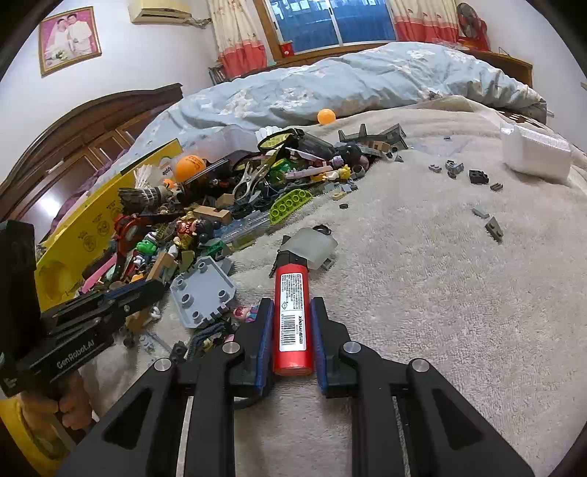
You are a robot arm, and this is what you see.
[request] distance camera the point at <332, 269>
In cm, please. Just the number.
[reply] 14.6
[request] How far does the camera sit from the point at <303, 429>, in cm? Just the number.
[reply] 8.0
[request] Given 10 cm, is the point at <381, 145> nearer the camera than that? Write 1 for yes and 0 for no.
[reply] 0
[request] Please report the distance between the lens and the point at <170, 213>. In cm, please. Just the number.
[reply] 24.8
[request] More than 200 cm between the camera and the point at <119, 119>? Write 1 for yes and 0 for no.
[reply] 0
